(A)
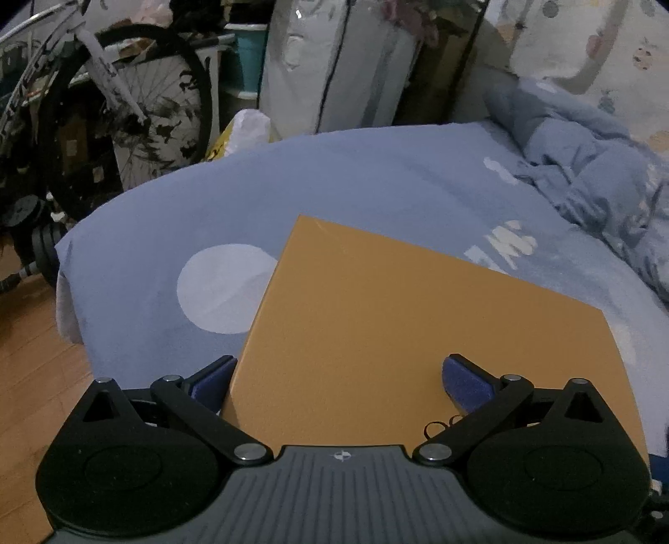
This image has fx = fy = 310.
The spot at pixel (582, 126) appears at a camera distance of 24.3 in.
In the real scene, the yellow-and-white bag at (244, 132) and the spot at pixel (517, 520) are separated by 37.7 in, point to point.
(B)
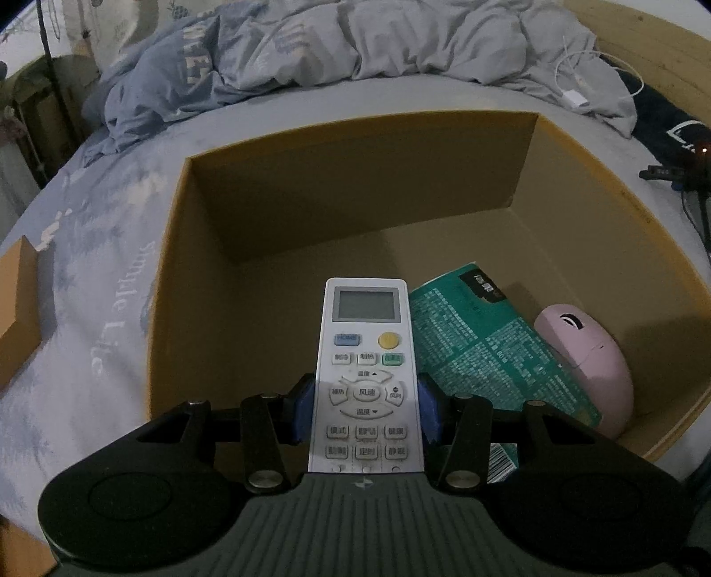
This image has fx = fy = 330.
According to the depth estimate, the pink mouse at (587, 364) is 7.3 in from the camera.
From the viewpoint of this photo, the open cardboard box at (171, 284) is 5.4 in away.
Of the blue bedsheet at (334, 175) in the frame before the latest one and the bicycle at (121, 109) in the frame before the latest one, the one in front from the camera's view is the blue bedsheet.
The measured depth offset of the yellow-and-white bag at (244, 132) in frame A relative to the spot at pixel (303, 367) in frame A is 26.1 in.
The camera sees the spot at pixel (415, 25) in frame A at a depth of 25.7 in.
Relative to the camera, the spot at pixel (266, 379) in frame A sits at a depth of 4.7 in.
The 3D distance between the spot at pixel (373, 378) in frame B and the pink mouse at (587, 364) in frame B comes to 6.1 in.
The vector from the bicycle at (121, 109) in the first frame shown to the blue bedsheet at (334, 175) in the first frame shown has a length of 31.9 in.
